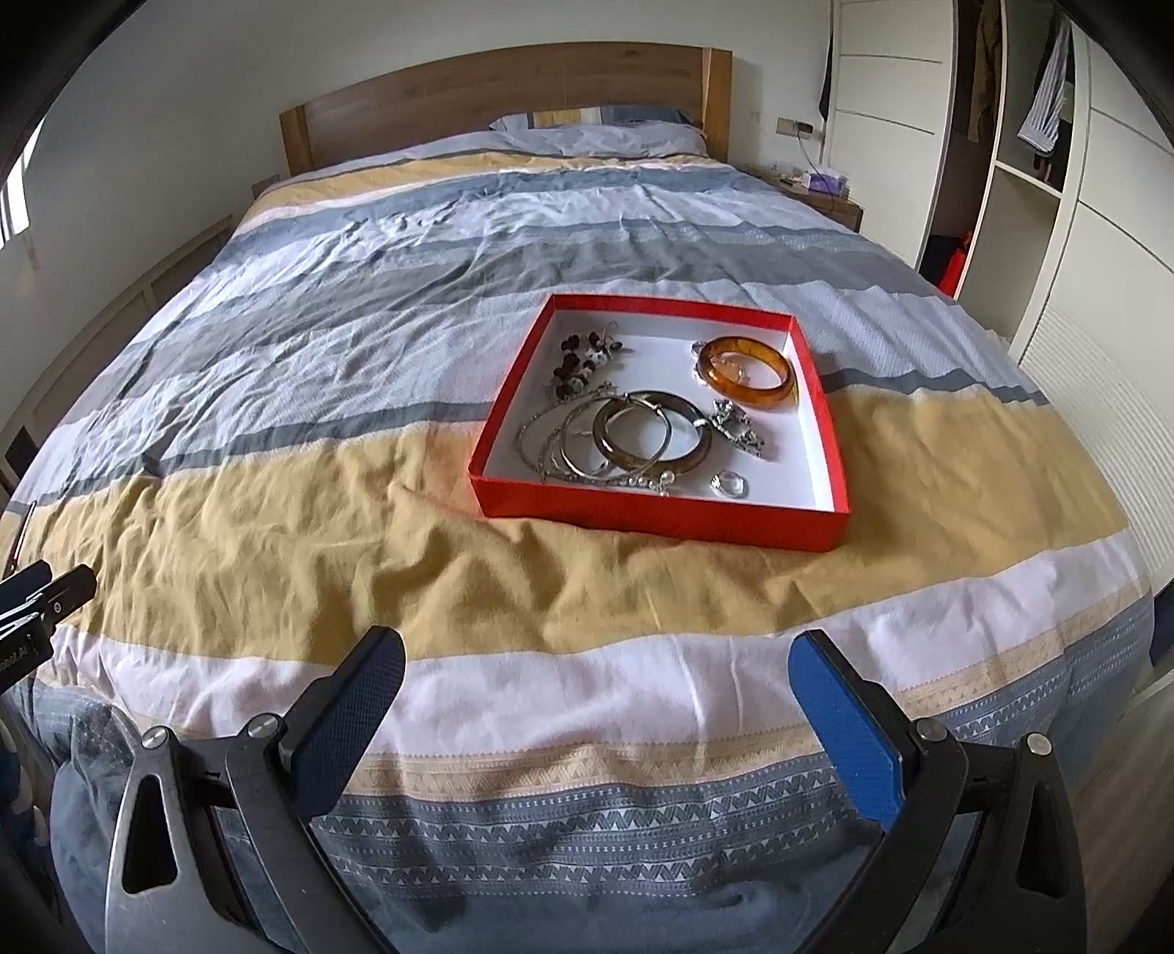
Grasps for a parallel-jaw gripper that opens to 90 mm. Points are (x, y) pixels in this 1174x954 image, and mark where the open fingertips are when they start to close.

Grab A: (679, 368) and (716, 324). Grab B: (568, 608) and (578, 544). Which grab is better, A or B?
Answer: A

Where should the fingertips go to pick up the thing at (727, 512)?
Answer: [[501, 367], [565, 374]]

